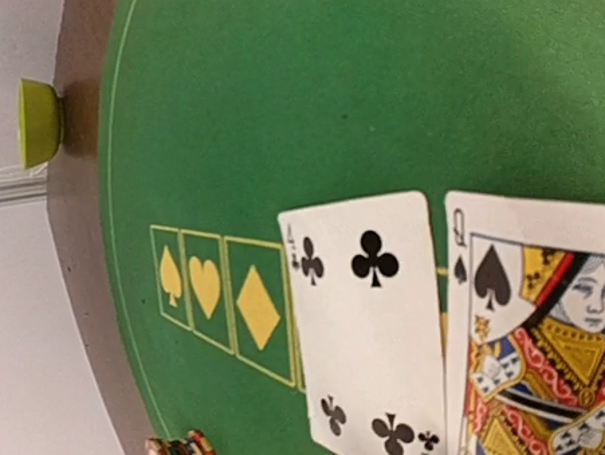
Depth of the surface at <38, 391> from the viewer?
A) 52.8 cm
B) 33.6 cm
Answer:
A)
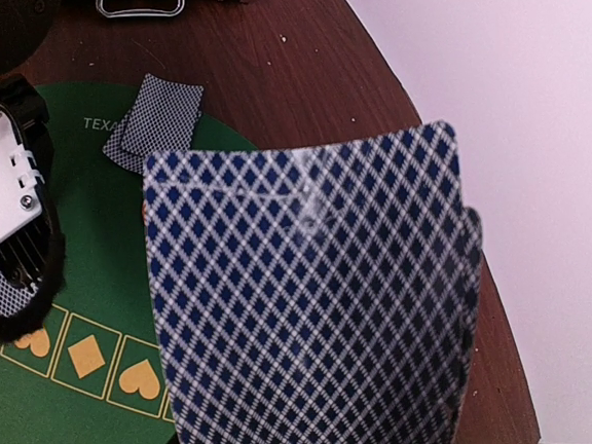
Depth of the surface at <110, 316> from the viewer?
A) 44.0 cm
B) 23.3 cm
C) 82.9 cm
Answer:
B)
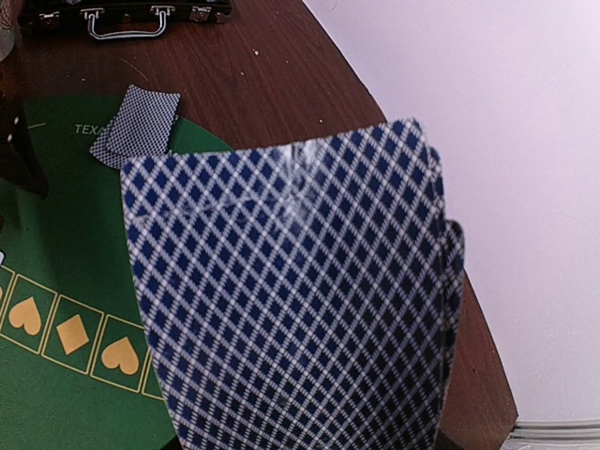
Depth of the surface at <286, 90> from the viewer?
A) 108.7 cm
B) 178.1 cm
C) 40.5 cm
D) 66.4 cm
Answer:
C)
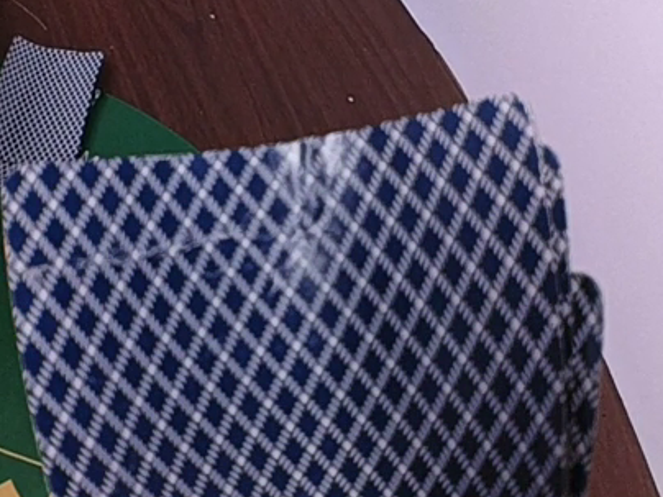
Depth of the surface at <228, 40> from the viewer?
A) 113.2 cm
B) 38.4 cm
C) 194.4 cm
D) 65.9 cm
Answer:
B)
